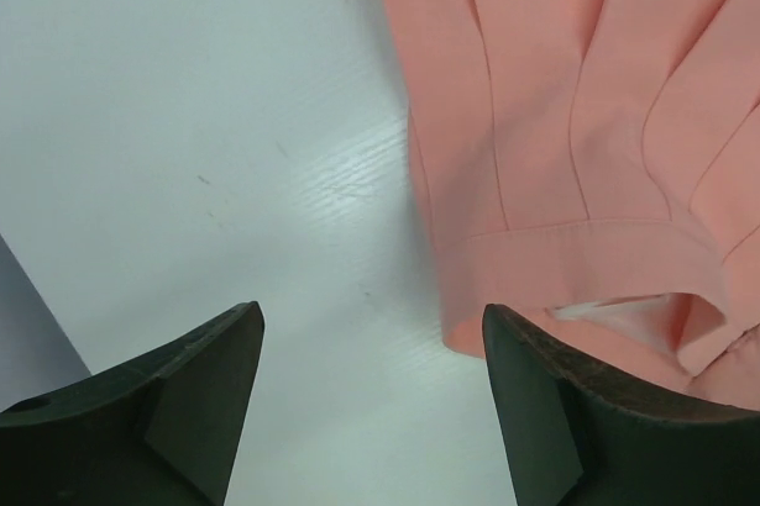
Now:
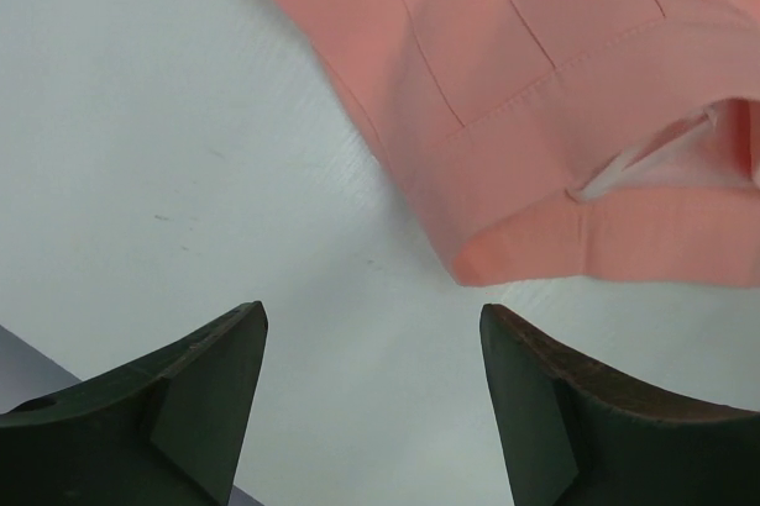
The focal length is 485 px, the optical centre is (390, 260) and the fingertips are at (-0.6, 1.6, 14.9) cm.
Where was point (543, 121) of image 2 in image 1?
[566, 252]
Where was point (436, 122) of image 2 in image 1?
[487, 214]
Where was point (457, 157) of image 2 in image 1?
[495, 248]
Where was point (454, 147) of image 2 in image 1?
[495, 239]
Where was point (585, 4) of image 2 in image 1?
[621, 182]
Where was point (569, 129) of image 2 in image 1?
[582, 266]
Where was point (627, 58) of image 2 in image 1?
[637, 235]
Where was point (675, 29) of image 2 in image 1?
[674, 231]
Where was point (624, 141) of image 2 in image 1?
[617, 293]
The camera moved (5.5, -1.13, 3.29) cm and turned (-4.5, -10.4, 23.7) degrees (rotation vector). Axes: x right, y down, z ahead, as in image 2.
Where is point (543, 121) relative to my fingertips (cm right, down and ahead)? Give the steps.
Same point in image 1: (566, 252)
Lens distortion: small
Without the rotation = (566, 252) rotated by (4.5, 10.4, -23.7) degrees = (645, 116)
Disparity in x = 645 - 543 = 102 px
Pixels from centre = 645 - 390 = 255 px
Depth = (focal length × move right - pixels from centre × move ahead) / disparity = (485 × 5.5 - 255 × 3.29) / 102 = (2667.5 - 838.95) / 102 = 1828.55 / 102 = 17.9 cm
Right of the camera = (x - centre x) × depth / focal length = (543 - 390) × 17.9 / 485 = 5.6 cm
Down from the camera = (y - centre y) × depth / focal length = (121 - 260) × 17.9 / 485 = -5.1 cm
Offset = (right, down, depth) - fingertips = (5.6, -5.1, 17.9) - (-0.6, 1.6, 14.9) = (6.2, -6.7, 3.0) cm
Between the fingers? no
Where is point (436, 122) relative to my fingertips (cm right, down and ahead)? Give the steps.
Same point in image 1: (487, 214)
Lens distortion: small
Without the rotation = (487, 214) rotated by (4.5, 10.4, -23.7) degrees = (545, 117)
Disparity in x = 545 - 436 = 109 px
Pixels from centre = 545 - 390 = 155 px
Depth = (focal length × move right - pixels from centre × move ahead) / disparity = (485 × 5.5 - 155 × 3.29) / 109 = (2667.5 - 509.95) / 109 = 2157.55 / 109 = 19.8 cm
Right of the camera = (x - centre x) × depth / focal length = (436 - 390) × 19.8 / 485 = 1.9 cm
Down from the camera = (y - centre y) × depth / focal length = (122 - 260) × 19.8 / 485 = -5.6 cm
Offset = (right, down, depth) - fingertips = (1.9, -5.6, 19.8) - (-0.6, 1.6, 14.9) = (2.5, -7.2, 4.9) cm
Between the fingers? no
